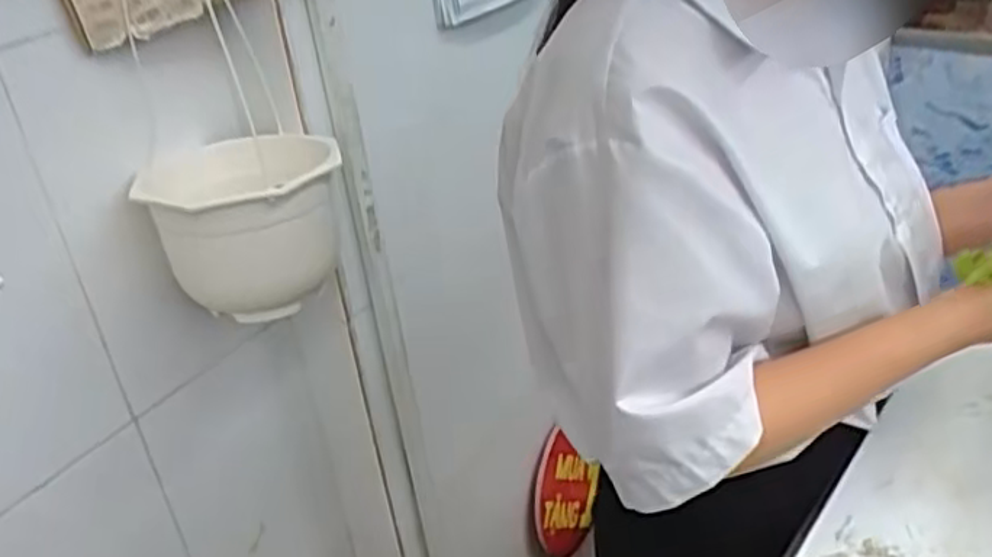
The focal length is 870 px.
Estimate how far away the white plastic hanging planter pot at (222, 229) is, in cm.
97.7
